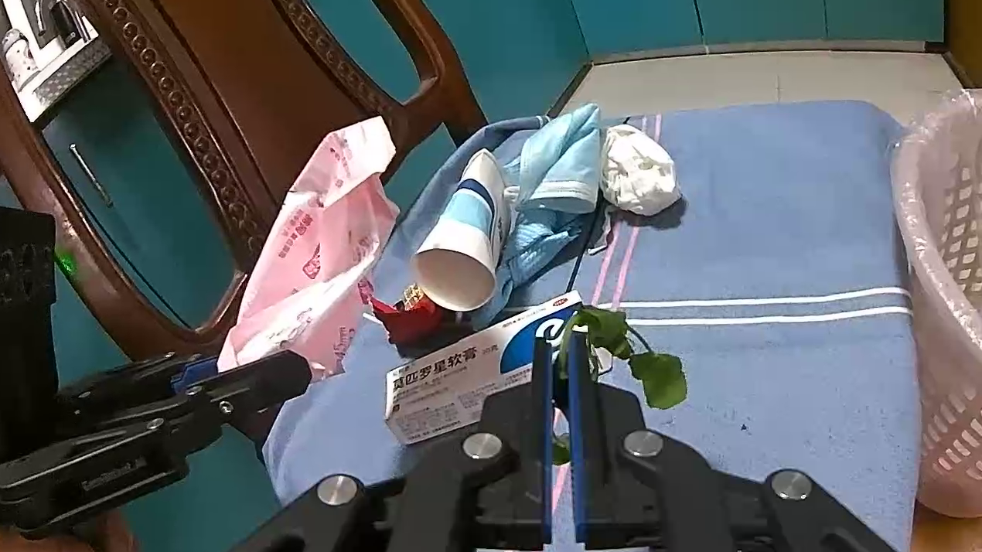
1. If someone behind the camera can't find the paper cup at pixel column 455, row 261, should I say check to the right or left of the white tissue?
left
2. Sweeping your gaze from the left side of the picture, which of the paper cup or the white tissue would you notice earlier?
the paper cup
